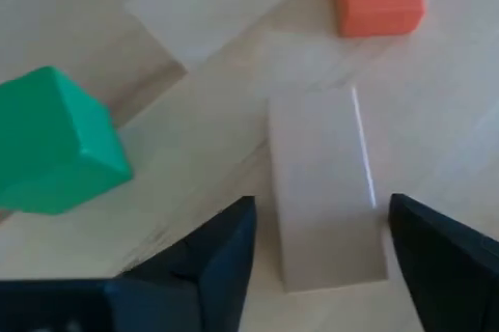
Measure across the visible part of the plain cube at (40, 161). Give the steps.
Physical size: about 4.2 cm
Edge pixels: (8, 82), (61, 212)
Apparent size = sqrt((61 - 8)^2 + (212 - 82)^2) = 140 px
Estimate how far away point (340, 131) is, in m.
0.108
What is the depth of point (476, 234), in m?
0.076
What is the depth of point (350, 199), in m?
0.102
